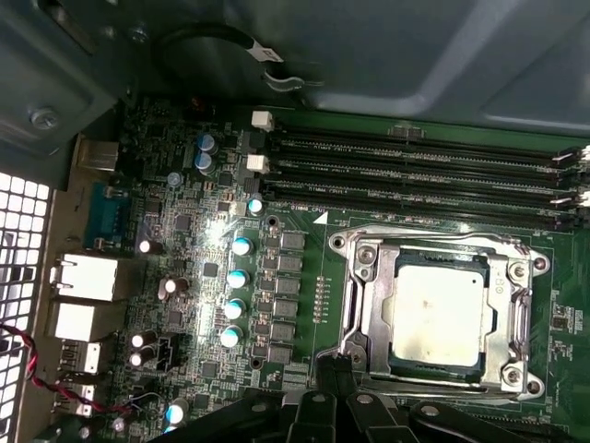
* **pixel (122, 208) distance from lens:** 0.17 m
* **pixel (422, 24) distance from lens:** 0.12 m
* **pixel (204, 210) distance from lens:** 0.18 m
